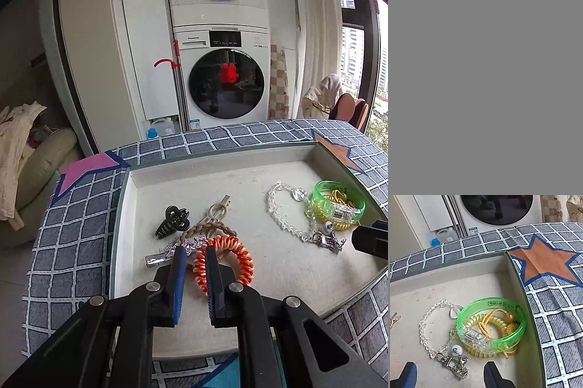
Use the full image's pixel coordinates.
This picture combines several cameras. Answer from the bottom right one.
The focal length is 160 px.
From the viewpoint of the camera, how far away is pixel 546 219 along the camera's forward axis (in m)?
1.175

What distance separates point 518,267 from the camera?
0.258 metres

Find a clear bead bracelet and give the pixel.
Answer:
(422,325)

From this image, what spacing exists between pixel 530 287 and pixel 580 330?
91mm

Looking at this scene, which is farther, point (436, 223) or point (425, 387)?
point (436, 223)

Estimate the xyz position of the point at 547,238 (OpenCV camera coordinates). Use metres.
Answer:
(0.129, -0.111, 0.309)

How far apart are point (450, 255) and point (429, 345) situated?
199 mm

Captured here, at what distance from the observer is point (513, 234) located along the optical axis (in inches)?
13.27

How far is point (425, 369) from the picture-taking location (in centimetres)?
15.6

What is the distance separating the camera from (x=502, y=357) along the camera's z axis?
0.518 ft

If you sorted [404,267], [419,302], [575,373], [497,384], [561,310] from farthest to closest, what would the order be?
[404,267]
[419,302]
[561,310]
[575,373]
[497,384]

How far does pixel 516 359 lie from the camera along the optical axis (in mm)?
154

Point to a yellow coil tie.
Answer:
(496, 324)

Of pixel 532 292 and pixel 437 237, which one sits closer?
pixel 532 292

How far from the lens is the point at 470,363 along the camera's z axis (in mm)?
157

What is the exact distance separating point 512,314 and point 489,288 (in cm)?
6.5

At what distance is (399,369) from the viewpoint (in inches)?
6.23

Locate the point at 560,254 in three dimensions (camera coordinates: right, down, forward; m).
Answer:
(0.136, -0.072, 0.271)

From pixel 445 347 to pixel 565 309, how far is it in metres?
0.153

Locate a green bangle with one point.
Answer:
(490, 341)
